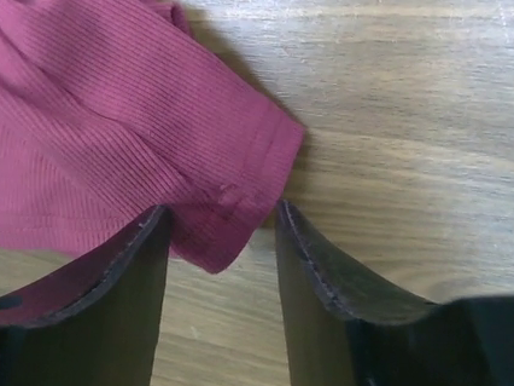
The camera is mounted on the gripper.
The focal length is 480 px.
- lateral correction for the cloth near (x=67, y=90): Left.
